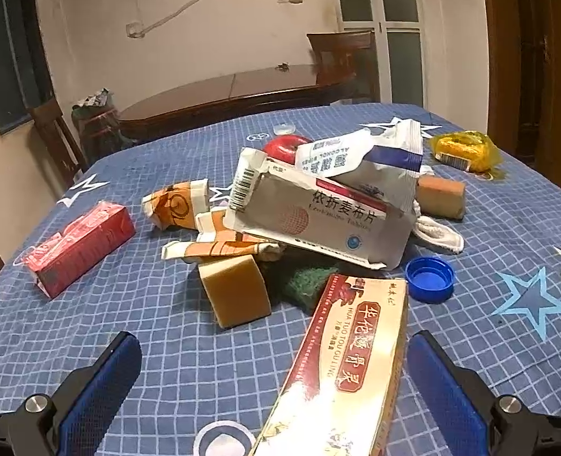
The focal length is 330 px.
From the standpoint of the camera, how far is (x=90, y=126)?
5.963 feet

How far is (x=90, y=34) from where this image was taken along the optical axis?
1.724m

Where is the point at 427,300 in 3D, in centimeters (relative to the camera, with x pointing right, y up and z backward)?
(10.8, -5.2, -22.1)

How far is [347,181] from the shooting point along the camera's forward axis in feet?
0.832

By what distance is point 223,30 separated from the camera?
73.38 inches

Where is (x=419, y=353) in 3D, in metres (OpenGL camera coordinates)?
(0.047, -0.041, -0.098)

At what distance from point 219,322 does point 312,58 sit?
7.151 ft

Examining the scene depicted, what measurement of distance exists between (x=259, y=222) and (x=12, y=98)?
1923 mm

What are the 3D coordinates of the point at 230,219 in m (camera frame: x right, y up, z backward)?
(-0.036, 0.006, -0.233)

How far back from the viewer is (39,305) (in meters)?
0.271

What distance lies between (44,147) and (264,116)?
156.1cm

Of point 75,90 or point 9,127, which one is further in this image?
point 75,90

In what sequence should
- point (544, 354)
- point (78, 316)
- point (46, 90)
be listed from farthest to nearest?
1. point (46, 90)
2. point (78, 316)
3. point (544, 354)

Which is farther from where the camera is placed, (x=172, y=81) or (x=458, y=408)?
(x=172, y=81)

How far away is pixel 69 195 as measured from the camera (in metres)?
0.524

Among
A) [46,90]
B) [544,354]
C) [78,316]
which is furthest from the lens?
[46,90]

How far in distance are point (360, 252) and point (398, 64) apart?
2394 millimetres

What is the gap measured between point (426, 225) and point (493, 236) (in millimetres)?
72

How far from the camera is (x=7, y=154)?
3.816 ft

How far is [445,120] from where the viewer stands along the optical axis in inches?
23.48

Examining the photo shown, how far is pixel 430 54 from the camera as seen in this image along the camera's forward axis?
2036 mm

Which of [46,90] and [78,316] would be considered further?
[46,90]

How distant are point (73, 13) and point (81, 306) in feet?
7.997
